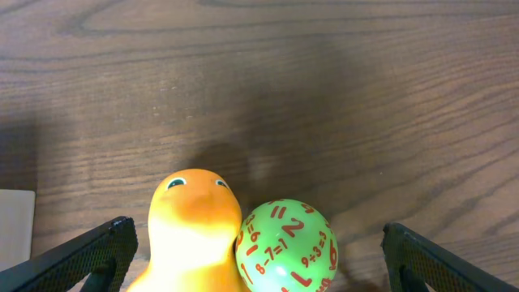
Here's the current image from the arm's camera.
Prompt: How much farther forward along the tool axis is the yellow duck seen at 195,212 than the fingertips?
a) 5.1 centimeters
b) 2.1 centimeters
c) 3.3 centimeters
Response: a)

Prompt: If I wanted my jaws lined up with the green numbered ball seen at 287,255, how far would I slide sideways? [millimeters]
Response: 17 millimeters right.

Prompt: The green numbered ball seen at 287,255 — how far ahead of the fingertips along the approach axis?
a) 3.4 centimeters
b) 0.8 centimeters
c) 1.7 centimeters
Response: a)

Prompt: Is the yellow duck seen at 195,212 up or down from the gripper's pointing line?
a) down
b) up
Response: a)

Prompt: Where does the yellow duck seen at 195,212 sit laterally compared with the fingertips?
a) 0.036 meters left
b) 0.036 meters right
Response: a)

